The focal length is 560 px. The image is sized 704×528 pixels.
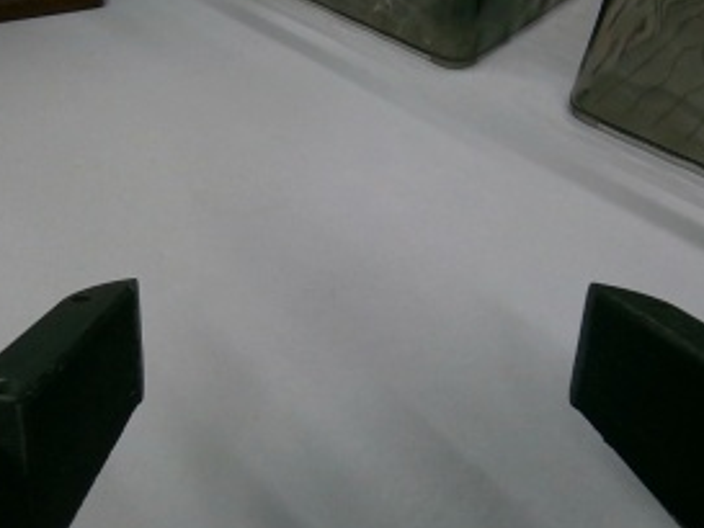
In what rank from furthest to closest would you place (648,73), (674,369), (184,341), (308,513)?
(648,73)
(184,341)
(308,513)
(674,369)

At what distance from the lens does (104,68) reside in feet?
0.729

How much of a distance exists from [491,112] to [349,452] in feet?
0.434

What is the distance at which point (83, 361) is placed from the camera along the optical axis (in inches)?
2.72

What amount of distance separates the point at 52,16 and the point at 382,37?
156mm

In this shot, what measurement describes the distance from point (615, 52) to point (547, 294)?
0.086 m

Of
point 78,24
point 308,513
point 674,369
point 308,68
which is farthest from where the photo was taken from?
point 78,24

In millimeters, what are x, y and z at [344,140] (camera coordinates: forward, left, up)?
(191, 3, 42)

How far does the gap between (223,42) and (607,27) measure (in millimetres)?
145

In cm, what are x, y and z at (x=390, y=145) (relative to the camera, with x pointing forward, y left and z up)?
(18.9, -1.2, 4.0)

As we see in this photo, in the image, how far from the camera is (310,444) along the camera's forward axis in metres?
0.123

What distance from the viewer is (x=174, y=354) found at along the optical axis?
0.137m

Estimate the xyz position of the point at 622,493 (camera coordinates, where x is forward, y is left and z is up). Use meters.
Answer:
(0.119, -0.055, -0.047)

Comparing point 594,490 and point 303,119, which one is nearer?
point 594,490

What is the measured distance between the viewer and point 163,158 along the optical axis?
18.5 centimetres

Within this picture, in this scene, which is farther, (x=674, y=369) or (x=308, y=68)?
(x=308, y=68)

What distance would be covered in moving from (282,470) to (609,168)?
13.7 cm

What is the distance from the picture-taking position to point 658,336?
0.076 meters

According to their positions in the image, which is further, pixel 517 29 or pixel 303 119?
pixel 517 29

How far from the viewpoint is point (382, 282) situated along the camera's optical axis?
153mm

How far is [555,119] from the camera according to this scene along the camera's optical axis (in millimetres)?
200

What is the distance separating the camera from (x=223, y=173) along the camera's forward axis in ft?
0.591

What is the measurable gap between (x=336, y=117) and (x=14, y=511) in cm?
16.5
